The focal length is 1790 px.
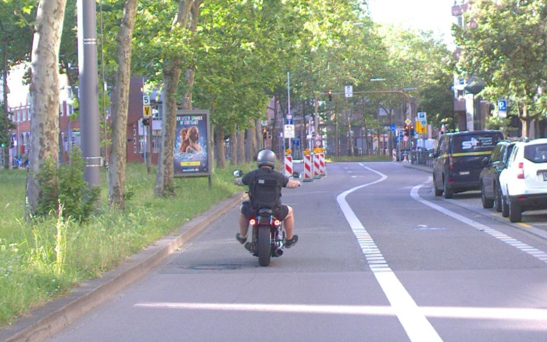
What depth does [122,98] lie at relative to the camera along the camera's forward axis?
36186 millimetres

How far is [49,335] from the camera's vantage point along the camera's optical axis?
14475 mm

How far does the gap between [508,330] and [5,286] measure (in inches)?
171

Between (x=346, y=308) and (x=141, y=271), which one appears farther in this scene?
(x=141, y=271)

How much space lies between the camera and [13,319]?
14210 millimetres

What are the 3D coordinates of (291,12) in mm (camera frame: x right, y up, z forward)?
(674, 5860, 66489)

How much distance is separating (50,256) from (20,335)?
487 centimetres

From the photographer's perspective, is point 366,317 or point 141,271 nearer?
point 366,317

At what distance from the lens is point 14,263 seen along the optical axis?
1776 centimetres

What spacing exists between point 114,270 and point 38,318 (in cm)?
580

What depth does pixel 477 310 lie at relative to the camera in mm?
17449

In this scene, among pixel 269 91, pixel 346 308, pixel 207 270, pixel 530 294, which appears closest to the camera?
pixel 346 308

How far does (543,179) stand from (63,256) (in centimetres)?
1703

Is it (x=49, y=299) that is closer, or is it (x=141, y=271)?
(x=49, y=299)

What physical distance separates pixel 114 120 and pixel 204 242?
2.63 m

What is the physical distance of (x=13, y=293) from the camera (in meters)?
15.1

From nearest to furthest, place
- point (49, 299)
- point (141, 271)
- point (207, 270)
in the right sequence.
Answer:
point (49, 299), point (141, 271), point (207, 270)

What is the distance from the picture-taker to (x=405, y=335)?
15221 millimetres

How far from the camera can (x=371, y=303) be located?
18641mm

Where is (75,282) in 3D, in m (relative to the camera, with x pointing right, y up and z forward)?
(-1.95, -1.08, 17.69)

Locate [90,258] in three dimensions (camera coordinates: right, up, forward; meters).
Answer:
(-2.06, -0.97, 20.23)

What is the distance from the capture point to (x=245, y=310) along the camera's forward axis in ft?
58.5

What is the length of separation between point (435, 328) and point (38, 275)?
12.3 ft
